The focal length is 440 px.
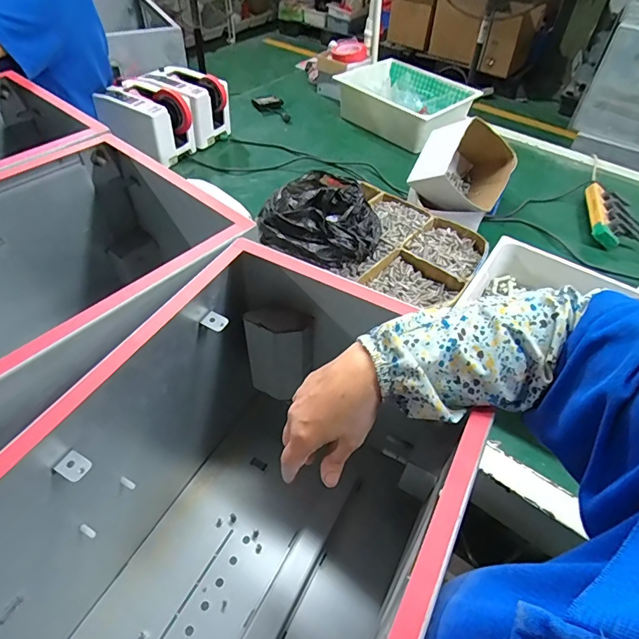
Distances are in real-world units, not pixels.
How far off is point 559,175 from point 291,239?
87.2cm

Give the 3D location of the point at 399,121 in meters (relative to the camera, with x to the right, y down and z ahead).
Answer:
(0.217, -0.539, 1.206)

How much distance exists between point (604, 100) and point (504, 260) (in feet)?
2.887

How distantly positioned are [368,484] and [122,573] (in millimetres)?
327

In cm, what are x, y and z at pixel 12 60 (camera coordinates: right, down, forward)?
(-54.3, -45.9, 78.4)

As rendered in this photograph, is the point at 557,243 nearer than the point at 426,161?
No

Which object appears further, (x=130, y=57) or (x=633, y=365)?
(x=130, y=57)

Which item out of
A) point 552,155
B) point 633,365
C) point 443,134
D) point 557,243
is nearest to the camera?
point 633,365

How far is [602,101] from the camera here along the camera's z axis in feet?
4.289

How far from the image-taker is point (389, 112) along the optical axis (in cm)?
119.8

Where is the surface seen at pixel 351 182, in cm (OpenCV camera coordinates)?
(6.1, -26.2, 85.0)

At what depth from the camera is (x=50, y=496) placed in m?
0.373

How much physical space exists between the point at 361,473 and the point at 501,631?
40.2 cm

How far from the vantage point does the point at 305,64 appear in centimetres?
154.1

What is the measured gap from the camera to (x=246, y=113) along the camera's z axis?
1.310m

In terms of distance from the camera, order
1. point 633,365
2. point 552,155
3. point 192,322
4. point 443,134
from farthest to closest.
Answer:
point 552,155 → point 443,134 → point 192,322 → point 633,365

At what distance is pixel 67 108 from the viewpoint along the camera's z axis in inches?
25.23

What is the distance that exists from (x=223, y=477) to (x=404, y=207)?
575mm

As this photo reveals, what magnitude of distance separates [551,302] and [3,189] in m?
0.633

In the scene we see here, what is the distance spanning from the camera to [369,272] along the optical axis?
2.428ft

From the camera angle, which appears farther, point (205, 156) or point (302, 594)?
point (205, 156)

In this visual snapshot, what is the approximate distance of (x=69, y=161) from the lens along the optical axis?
59.7 centimetres

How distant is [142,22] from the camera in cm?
153.1
